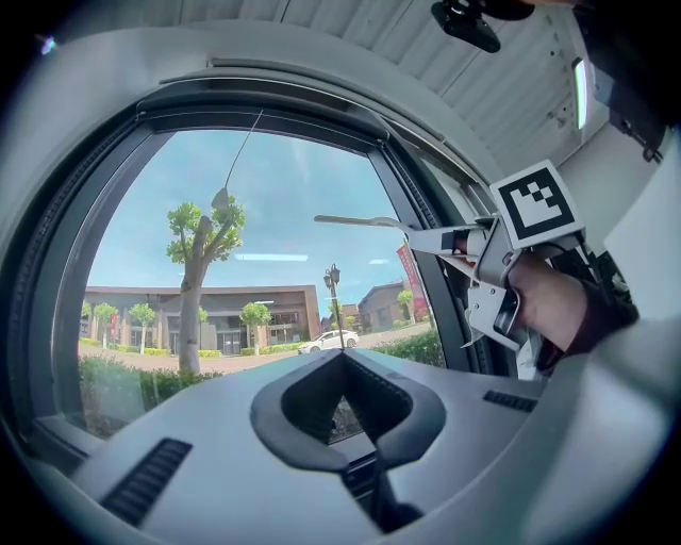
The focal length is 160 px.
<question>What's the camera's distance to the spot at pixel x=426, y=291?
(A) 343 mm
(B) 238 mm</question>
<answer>A</answer>
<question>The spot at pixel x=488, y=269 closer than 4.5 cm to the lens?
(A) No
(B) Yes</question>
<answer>A</answer>
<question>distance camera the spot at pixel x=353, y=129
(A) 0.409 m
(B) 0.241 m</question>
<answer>A</answer>
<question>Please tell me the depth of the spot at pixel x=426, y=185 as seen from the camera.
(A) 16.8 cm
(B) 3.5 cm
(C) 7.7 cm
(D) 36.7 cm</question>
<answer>D</answer>
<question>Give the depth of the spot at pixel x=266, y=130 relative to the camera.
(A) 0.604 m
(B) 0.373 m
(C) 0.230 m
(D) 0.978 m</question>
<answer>B</answer>
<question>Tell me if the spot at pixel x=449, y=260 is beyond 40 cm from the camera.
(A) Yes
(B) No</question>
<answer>B</answer>
